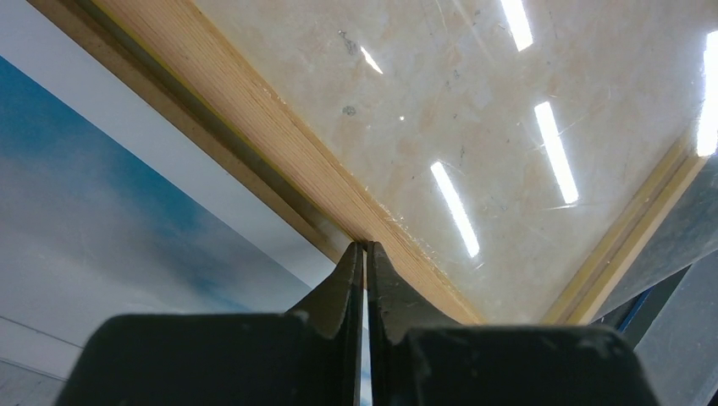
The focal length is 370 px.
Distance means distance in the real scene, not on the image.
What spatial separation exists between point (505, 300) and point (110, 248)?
0.737 feet

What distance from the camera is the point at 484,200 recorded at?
206mm

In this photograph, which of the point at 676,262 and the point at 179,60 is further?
the point at 676,262

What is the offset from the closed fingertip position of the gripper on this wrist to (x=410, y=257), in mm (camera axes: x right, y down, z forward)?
(22, 7, 26)

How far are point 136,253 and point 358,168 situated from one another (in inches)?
3.50

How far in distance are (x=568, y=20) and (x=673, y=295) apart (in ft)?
1.180

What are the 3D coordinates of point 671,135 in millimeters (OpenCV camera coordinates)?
(252, -55, 297)

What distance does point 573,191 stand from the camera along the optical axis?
25.0 centimetres

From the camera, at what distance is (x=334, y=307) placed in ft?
0.265

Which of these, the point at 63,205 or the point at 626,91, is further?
the point at 626,91

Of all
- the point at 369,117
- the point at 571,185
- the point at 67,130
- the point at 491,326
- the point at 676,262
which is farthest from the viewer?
the point at 676,262

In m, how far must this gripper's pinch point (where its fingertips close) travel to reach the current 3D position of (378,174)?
0.036

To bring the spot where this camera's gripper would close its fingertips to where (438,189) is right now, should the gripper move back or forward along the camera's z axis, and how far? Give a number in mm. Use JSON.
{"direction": "forward", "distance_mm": 37}

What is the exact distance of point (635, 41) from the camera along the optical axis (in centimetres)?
23.5

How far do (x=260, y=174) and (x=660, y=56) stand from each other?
28.9 cm

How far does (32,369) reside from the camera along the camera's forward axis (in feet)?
0.384

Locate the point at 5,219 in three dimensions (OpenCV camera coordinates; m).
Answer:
(-0.102, 0.005, 0.102)

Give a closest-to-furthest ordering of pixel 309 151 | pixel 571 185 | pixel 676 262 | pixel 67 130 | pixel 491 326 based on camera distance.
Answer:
pixel 491 326 < pixel 67 130 < pixel 309 151 < pixel 571 185 < pixel 676 262

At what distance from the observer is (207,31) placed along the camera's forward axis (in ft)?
0.353

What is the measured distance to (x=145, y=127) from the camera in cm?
10.7

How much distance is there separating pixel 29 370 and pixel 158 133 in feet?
0.290

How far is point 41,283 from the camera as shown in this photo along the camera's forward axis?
0.365ft

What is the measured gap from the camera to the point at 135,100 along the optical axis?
0.338ft

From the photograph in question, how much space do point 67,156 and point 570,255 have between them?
296 millimetres

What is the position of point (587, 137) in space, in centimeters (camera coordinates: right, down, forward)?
(14.6, -4.3, 23.9)

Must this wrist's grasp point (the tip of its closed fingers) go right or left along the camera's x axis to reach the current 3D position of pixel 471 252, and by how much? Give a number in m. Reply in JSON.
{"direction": "right", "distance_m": 0.062}
